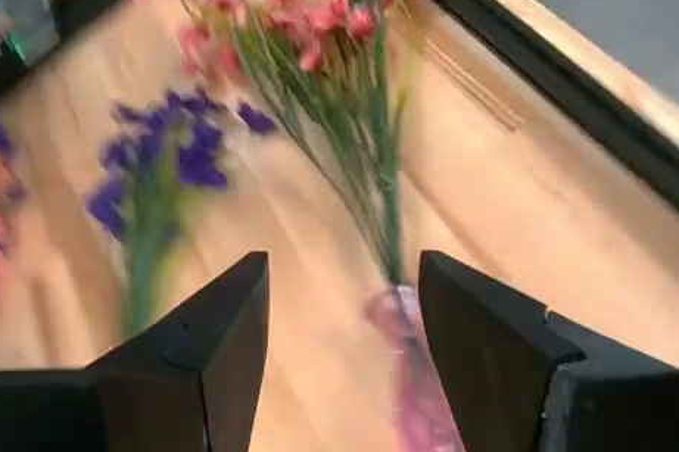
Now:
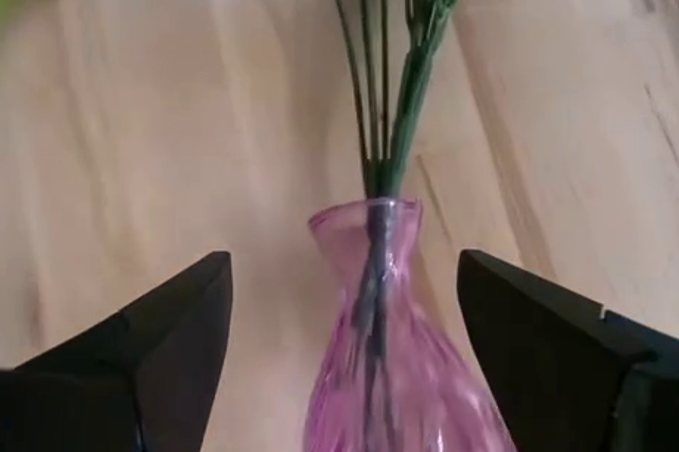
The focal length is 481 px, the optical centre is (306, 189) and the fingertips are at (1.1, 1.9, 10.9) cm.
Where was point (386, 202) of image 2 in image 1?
[403, 288]
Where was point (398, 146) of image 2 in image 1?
[395, 250]
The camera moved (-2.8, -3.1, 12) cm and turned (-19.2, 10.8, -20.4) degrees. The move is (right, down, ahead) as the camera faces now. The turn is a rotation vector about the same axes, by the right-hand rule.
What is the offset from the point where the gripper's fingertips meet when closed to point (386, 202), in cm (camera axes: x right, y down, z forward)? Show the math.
Match in image 1: (403, 288)
Lens distortion: small
Corrected for the turn = (403, 288) rotated by (19.2, -10.8, 20.4) degrees = (300, 138)
Disparity in x = 300 - 386 = -86 px
Pixels from centre = 300 - 306 = -6 px
Depth = (focal length * move right - pixels from centre * move ahead) / disparity = (481 * (-2.8) - (-6) * 12) / (-86) = (-1346.8 - (-72)) / (-86) = -1274.8 / (-86) = 14.8 cm
Right of the camera = (x - centre x) * depth / focal length = (386 - 306) * 14.8 / 481 = 2.5 cm
Down from the camera = (y - centre y) * depth / focal length = (202 - 189) * 14.8 / 481 = 0.4 cm
From the fingertips = (right, down, depth) - fingertips = (2.5, 0.4, 14.8) - (1.1, 1.9, 10.9) = (1.4, -1.5, 3.9) cm
Between the fingers? no
